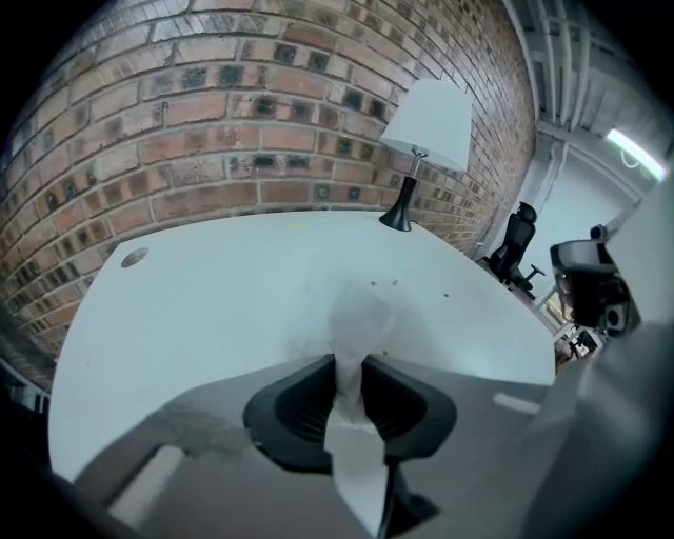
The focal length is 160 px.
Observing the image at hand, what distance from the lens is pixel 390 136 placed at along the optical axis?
0.262 m

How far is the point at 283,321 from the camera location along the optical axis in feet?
0.490

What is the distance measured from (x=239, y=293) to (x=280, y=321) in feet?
0.208

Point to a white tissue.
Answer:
(358,322)

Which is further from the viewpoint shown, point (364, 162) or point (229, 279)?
point (364, 162)

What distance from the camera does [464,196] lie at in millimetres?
746

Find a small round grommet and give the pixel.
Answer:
(133,257)

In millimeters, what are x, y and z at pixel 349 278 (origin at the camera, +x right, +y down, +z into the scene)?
(10, 4, 216)

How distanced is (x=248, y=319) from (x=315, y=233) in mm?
207

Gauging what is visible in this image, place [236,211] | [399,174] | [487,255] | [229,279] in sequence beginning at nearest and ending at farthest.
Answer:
[229,279], [236,211], [399,174], [487,255]

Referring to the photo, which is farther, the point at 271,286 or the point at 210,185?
the point at 210,185

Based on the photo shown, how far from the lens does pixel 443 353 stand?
0.488 ft

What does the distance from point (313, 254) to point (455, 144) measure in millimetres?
354

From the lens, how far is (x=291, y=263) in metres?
0.219

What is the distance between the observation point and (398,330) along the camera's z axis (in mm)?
165

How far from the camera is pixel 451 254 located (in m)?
0.362

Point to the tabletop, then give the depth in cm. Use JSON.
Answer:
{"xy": [210, 283], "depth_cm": 16.2}

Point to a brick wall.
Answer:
(232,115)

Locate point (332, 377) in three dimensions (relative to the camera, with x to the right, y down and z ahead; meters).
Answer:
(-0.006, 0.068, 0.095)

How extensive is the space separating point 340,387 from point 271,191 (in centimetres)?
38.6

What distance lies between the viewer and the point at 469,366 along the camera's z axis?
0.137 metres

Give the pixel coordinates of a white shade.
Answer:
(428,126)
